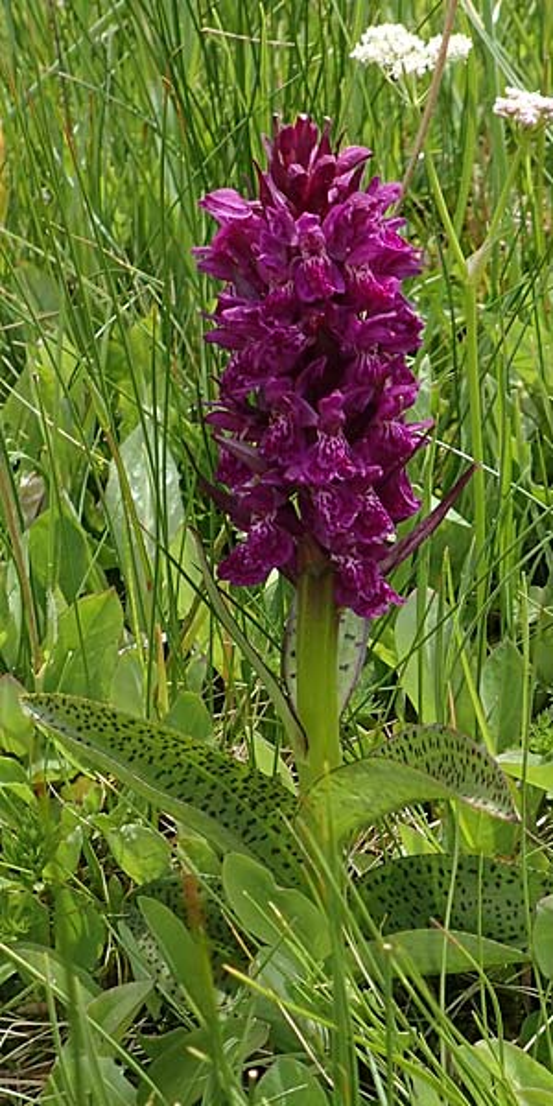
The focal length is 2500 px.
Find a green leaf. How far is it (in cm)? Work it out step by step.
Position in the image: (179, 776)
Edge pixels: (28, 695), (301, 854)
Span in the image = sqrt((301 - 28)^2 + (854 - 695)^2) = 316 px
Physical span ≈ 5.8 cm
Distance from the camera = focal length * physical span / span in the image = 2500 * 5.8 / 316 = 45.9 cm
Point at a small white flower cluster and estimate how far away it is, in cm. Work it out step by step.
Position in the image: (406, 50)
Edge pixels: (352, 50), (469, 52)
Span in the image = sqrt((469 - 352)^2 + (52 - 50)^2) = 117 px
Physical span ≈ 2.4 cm
Distance from the camera = focal length * physical span / span in the image = 2500 * 2.4 / 117 = 51.3 cm
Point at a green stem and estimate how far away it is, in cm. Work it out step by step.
Position in the image: (317, 673)
Edge pixels: (316, 564), (317, 776)
Span in the image = sqrt((317 - 316)^2 + (776 - 564)^2) = 212 px
Physical span ≈ 4.0 cm
Distance from the camera = focal length * physical span / span in the image = 2500 * 4.0 / 212 = 47.2 cm
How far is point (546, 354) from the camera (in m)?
0.650
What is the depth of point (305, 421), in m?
0.446
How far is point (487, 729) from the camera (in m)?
0.520
